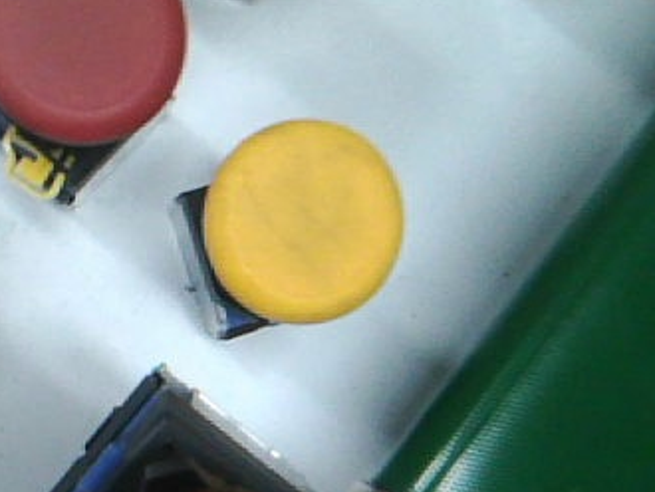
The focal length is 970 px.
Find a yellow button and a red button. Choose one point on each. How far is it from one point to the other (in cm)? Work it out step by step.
Yellow button: pixel (304, 207), depth ≈ 18.3 cm
Red button: pixel (76, 36), depth ≈ 17.3 cm
Difference in the image plane ≈ 5.0 cm
Depth difference = 18.3 − 17.3 = 1.0 cm
Straight-line distance = √(difference in the image plane² + depth difference²) = √(5.0² + 1.0²) = 5.1 cm
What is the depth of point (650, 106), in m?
0.266
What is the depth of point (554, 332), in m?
0.195
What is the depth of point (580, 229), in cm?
20.1
